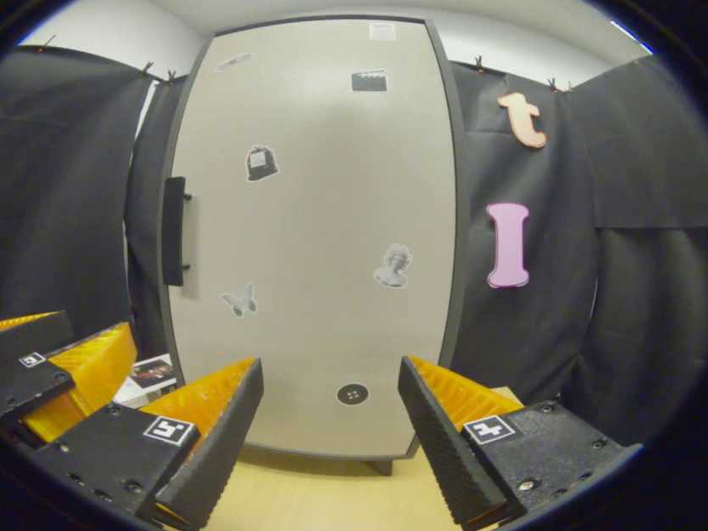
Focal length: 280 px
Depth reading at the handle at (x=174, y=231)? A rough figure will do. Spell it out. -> two hundred eighty-six millimetres
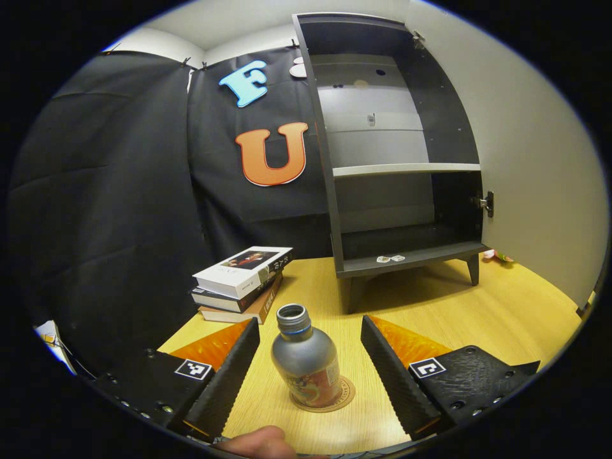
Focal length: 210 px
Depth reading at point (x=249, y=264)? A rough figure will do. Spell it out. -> four hundred ninety-three millimetres
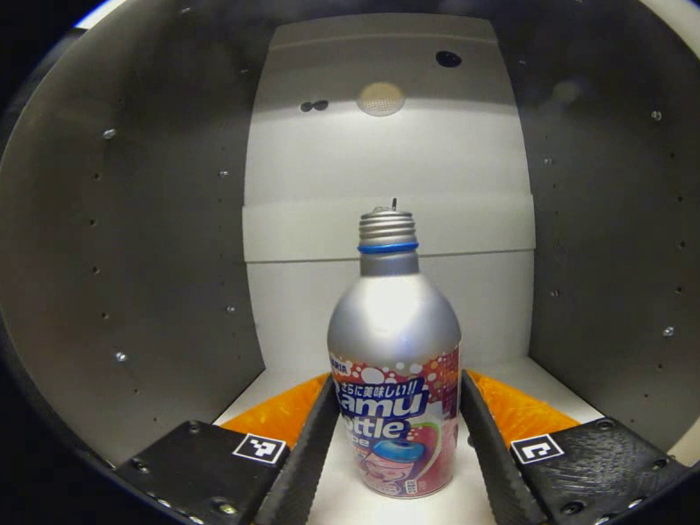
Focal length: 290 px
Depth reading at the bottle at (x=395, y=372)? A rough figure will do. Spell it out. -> ninety-seven millimetres
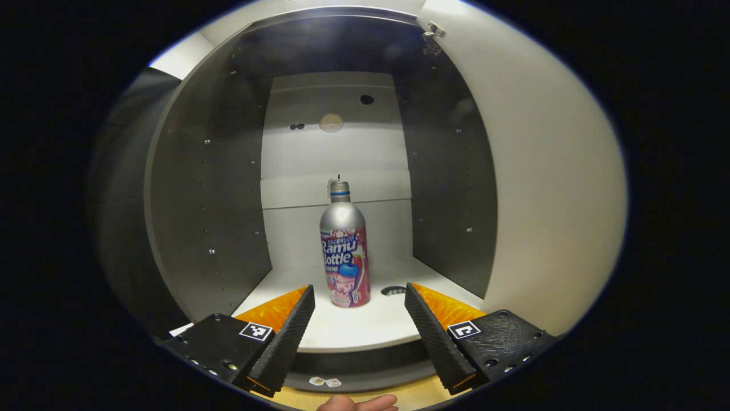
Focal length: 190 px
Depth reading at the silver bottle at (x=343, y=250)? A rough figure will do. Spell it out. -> two hundred eighteen millimetres
